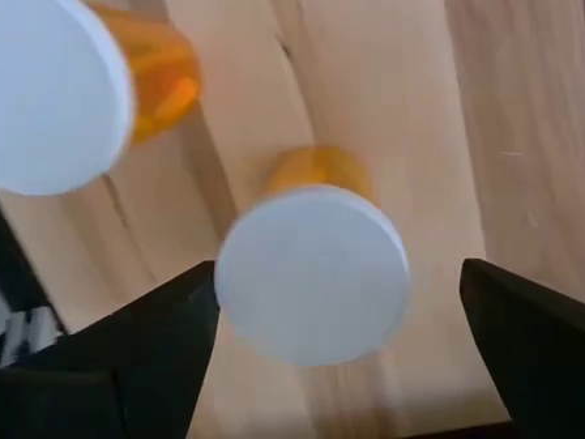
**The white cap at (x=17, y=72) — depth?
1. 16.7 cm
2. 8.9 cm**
2

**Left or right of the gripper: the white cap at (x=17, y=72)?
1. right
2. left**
2

